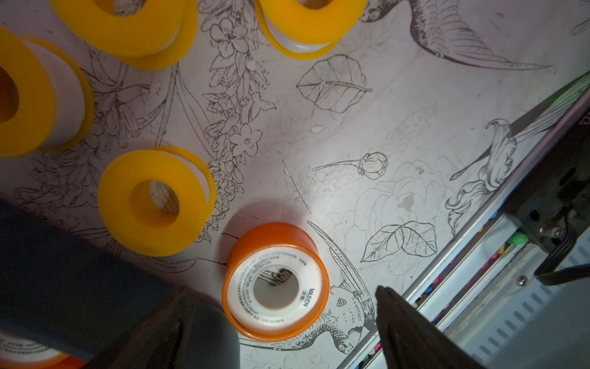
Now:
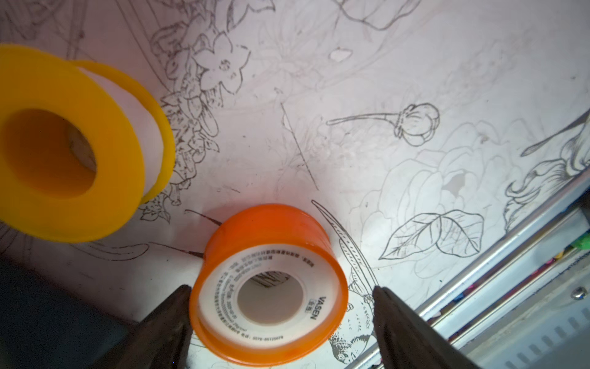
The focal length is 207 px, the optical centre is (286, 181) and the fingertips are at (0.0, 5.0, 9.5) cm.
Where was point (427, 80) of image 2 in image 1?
[375, 138]
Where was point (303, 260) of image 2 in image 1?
[299, 260]
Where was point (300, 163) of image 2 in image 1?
[297, 196]
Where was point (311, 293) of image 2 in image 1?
[304, 285]
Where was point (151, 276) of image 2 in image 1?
[196, 283]
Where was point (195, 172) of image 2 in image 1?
[228, 207]
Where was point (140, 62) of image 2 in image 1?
[197, 144]
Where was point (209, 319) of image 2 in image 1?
[232, 304]
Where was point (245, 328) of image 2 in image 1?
[257, 311]
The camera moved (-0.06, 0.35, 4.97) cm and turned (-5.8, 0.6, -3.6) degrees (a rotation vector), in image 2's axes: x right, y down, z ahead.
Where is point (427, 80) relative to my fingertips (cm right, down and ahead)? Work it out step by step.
Same point in image 1: (375, 138)
Lens distortion: small
Without the rotation = (375, 138) rotated by (5.8, -0.6, 3.6) degrees = (378, 122)
Disparity in x = 378 − 427 = -49 px
Pixels from centre = 378 − 286 = 92 px
Depth = (focal length × move right − pixels from centre × move ahead) ÷ disparity = (207 × (-0.06) − 92 × 4.97) ÷ (-49) = (-12.42 − 457.24) ÷ (-49) = -469.66 ÷ (-49) = 9.6 cm
Right of the camera ≈ 6.5 cm
Down from the camera ≈ -4.4 cm
From the fingertips = (right, down, depth) − fingertips = (6.5, -4.4, 9.6) − (0.0, 5.0, 9.5) = (6.5, -9.4, 0.1) cm
Is that point where the fingertips would close? no
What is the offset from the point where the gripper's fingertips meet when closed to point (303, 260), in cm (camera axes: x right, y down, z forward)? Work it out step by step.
Same point in image 1: (299, 260)
Lens distortion: small, but non-square pixels can throw off triangulation
Estimated depth ≈ 8.6 cm
Right of the camera ≈ 0.7 cm
Down from the camera ≈ 3.1 cm
From the fingertips = (right, down, depth) − fingertips = (0.7, 3.1, 8.6) − (0.0, 5.0, 9.5) = (0.7, -1.9, -0.9) cm
Is that point where the fingertips would close? no
